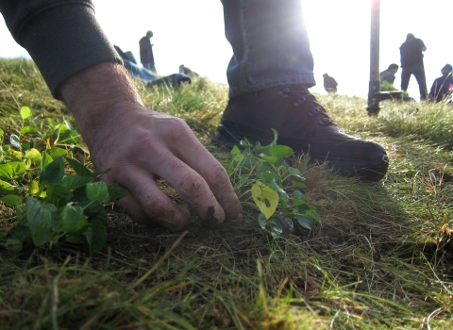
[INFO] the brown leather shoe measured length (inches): 11.3
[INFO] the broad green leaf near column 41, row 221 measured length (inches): 1.6
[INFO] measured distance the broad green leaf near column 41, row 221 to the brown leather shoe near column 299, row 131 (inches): 18.2
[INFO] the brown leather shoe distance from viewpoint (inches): 29.5
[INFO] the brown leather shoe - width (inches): 3.7
